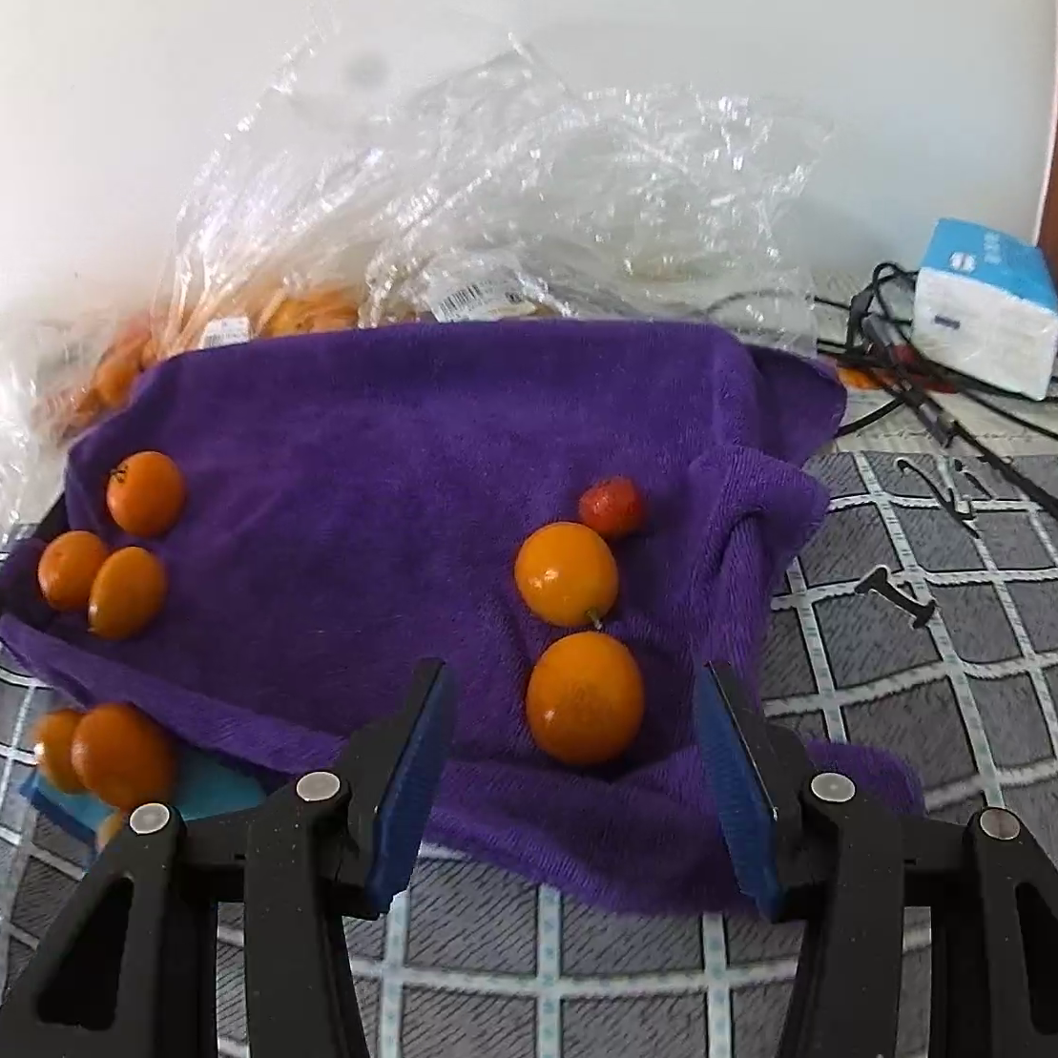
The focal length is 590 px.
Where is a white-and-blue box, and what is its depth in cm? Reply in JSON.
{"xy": [988, 315], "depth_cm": 24.3}
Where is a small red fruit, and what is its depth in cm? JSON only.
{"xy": [611, 508], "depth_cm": 19.7}
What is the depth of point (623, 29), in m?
0.275
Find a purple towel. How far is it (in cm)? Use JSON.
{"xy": [392, 448], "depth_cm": 25.8}
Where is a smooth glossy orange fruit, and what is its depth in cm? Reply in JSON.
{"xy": [566, 572], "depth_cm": 17.3}
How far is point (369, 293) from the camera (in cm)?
32.7
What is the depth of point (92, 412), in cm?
33.0
